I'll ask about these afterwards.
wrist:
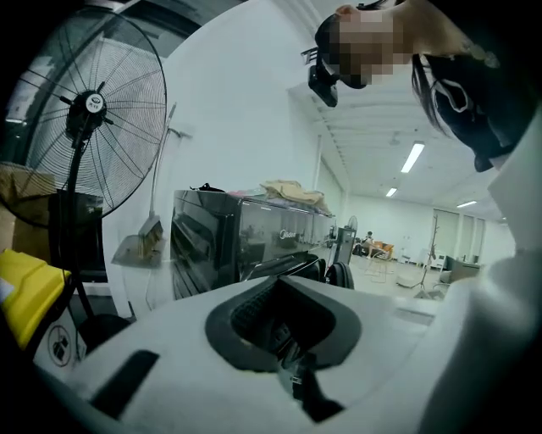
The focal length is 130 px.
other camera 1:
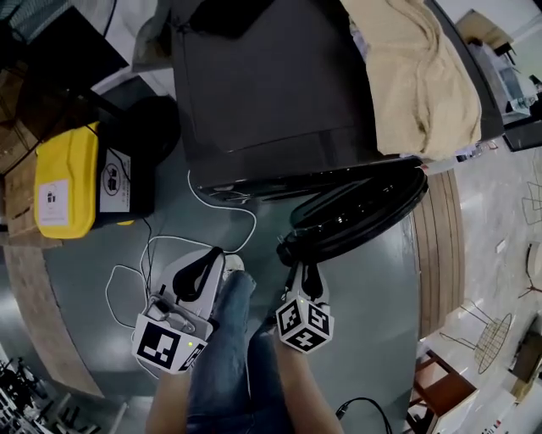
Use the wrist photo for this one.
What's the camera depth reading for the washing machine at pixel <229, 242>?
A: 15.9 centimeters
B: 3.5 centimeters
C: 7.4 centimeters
A: 15.9 centimeters
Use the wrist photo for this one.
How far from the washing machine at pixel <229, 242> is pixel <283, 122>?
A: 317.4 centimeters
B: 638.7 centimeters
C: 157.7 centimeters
C: 157.7 centimeters
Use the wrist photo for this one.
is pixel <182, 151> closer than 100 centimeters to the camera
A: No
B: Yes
B: Yes
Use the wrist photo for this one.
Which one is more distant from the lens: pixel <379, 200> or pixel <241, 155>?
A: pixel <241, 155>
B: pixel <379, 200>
B: pixel <379, 200>
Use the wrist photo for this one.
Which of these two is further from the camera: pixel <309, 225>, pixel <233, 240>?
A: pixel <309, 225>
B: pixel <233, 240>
A: pixel <309, 225>
